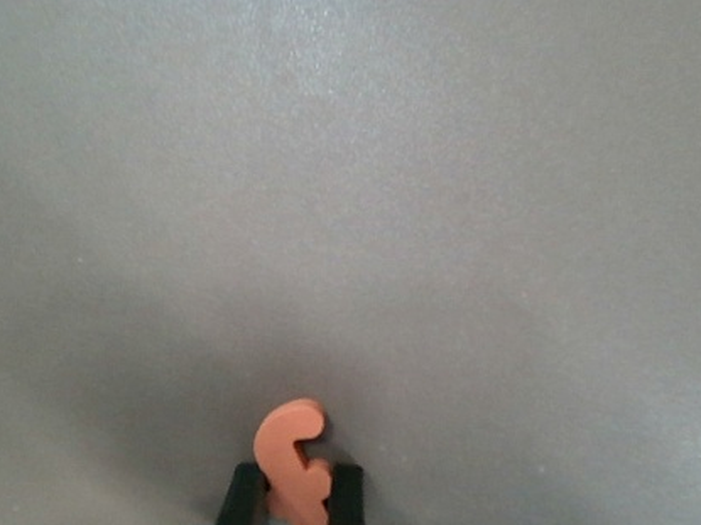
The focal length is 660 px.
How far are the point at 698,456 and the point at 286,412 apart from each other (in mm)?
99

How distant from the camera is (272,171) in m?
0.156

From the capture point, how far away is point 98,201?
0.157 metres

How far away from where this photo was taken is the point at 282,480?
147 millimetres

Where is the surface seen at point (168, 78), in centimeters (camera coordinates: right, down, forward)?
(-4.3, -4.4, 15.5)

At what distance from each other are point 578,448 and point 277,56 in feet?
0.387

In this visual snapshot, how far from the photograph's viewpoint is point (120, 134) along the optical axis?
0.512ft

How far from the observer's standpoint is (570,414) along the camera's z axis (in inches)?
6.14

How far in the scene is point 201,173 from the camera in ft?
0.512

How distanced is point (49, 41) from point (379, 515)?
139 millimetres

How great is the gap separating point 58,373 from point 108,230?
0.123ft

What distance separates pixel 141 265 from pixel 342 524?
7.6 centimetres

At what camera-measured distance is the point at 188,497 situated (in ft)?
0.520

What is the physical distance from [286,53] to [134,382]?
0.087 m

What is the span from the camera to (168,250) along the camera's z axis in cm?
15.7

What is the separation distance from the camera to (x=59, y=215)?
6.18 inches

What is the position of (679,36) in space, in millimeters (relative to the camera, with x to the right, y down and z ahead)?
(77, -53, 153)

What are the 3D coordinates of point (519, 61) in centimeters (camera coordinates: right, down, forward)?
(4.0, -4.7, 15.4)
